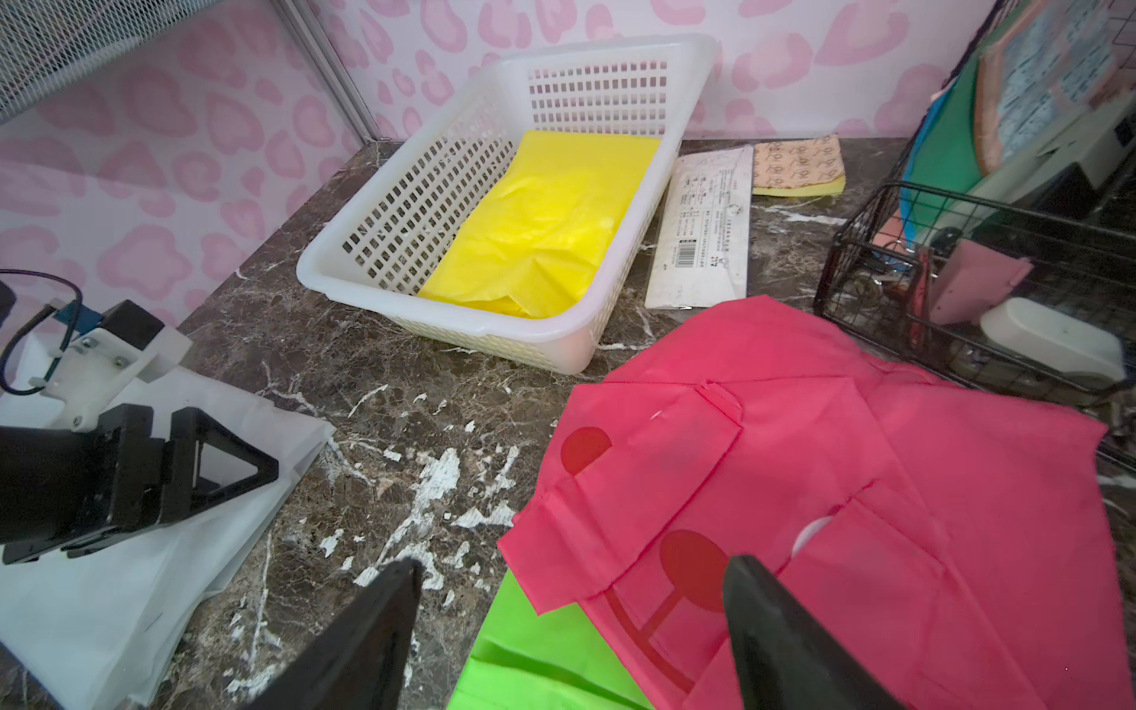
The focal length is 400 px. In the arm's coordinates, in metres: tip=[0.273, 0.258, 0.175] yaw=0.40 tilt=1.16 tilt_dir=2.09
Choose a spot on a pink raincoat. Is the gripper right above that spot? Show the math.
Pink raincoat: at (859, 461)
Going straight down, the gripper lands at: (631, 644)
Gap right in the image ≈ 0.131 m
Gap up in the image ≈ 0.076 m
Image right, in the arm's axes = (cos(yaw), sin(yaw)) = (cos(0.40), sin(0.40)) = (0.921, 0.389)
Image up, in the arm's axes = (-sin(yaw), cos(yaw)) = (-0.389, 0.921)
Move = gap right × image right + gap up × image up = 0.131 × (0.921, 0.389) + 0.076 × (-0.389, 0.921) = (0.091, 0.121) m
Target = tip + move = (0.273, 0.258) + (0.091, 0.121) = (0.364, 0.379) m
Distance to move = √(0.091² + 0.121²) = 0.151 m
Lined up (within 0.02 m)? 0.151 ≥ 0.02, so no
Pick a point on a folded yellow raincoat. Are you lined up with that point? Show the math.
Folded yellow raincoat: at (548, 226)
Going straight down, the gripper lands at: (631, 644)
Gap right in the image ≈ -0.046 m
Gap up in the image ≈ 0.303 m
Image right, in the arm's axes = (cos(yaw), sin(yaw)) = (cos(0.40), sin(0.40)) = (0.921, 0.389)
Image up, in the arm's axes = (-sin(yaw), cos(yaw)) = (-0.389, 0.921)
Move = gap right × image right + gap up × image up = -0.046 × (0.921, 0.389) + 0.303 × (-0.389, 0.921) = (-0.160, 0.261) m
Target = tip + move = (0.273, 0.258) + (-0.160, 0.261) = (0.113, 0.519) m
Distance to move = √((-0.160)² + 0.261²) = 0.306 m
Lined up (within 0.02 m)? 0.306 ≥ 0.02, so no
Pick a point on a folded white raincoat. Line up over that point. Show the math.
Folded white raincoat: at (122, 584)
Going straight down, the gripper lands at: (631, 644)
Gap right in the image ≈ -0.346 m
Gap up in the image ≈ 0.034 m
Image right, in the arm's axes = (cos(yaw), sin(yaw)) = (cos(0.40), sin(0.40)) = (0.921, 0.389)
Image up, in the arm's axes = (-sin(yaw), cos(yaw)) = (-0.389, 0.921)
Move = gap right × image right + gap up × image up = -0.346 × (0.921, 0.389) + 0.034 × (-0.389, 0.921) = (-0.332, -0.103) m
Target = tip + move = (0.273, 0.258) + (-0.332, -0.103) = (-0.059, 0.155) m
Distance to move = √((-0.332)² + (-0.103)²) = 0.348 m
Lined up before moving (within 0.02 m)? 0.348 ≥ 0.02, so no
